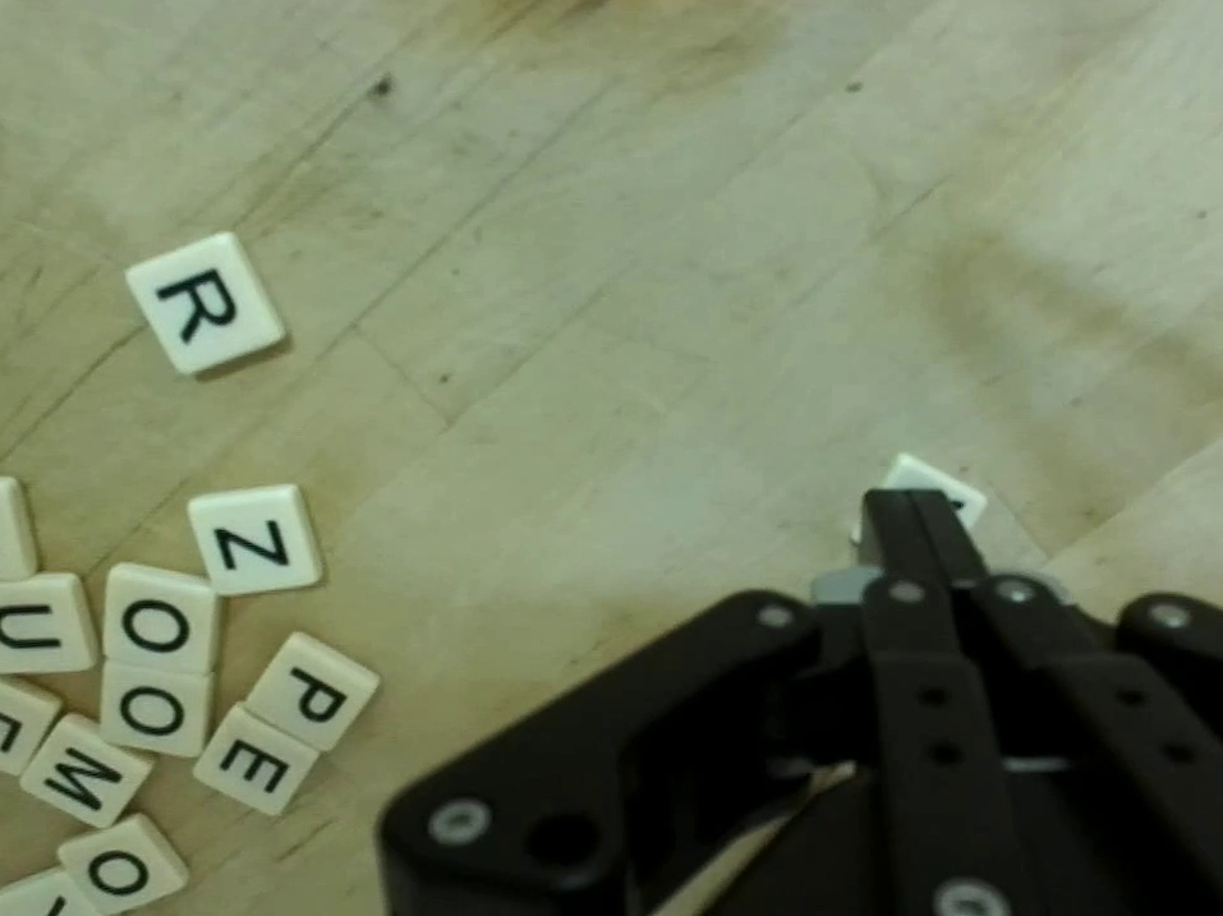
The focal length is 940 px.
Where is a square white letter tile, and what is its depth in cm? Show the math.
Position in the image: (198, 291)
Edge pixels: (154, 330), (257, 278)
Size in the image = sqrt((257 - 154)^2 + (330 - 278)^2) = 115 px
Physical size: about 1.9 cm
Depth = focal length * physical size / size in the image = 940 * 1.9 / 115 = 15.5 cm
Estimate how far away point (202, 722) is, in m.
0.179
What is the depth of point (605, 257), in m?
0.157
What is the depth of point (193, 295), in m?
0.152
